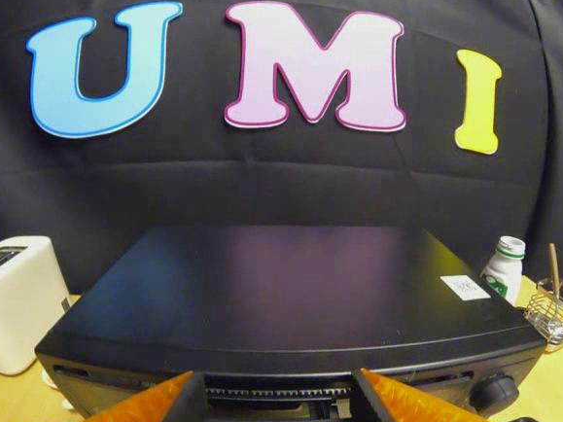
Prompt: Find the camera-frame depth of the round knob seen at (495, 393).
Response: Roughly 0.138 metres from the viewpoint.

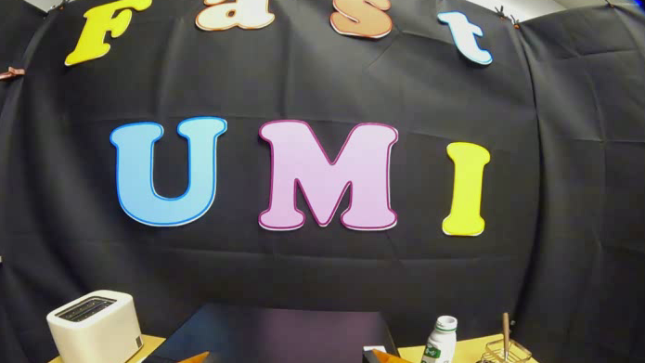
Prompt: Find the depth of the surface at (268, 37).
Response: Roughly 0.803 metres from the viewpoint.

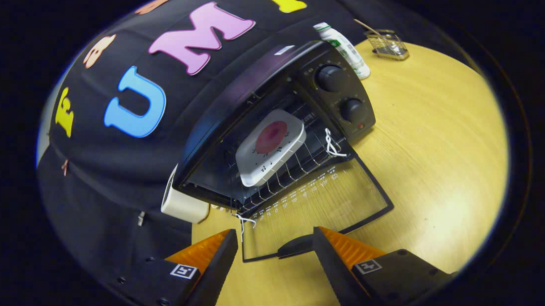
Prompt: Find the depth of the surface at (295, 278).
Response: Roughly 0.197 metres from the viewpoint.

